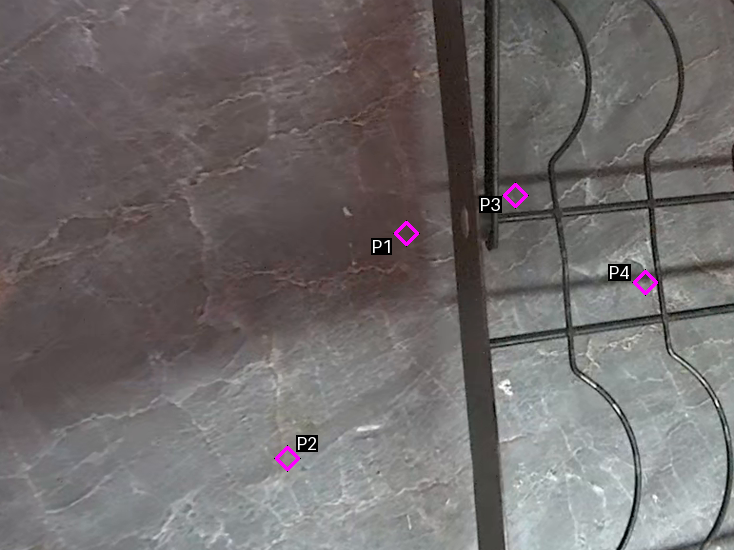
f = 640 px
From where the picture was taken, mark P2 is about 8.9 inches away.
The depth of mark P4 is 8.8 inches.
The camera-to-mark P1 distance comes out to 9.1 inches.
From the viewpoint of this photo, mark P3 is 9.1 inches away.
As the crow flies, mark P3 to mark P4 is 2.3 inches.
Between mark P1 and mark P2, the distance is 3.1 inches.
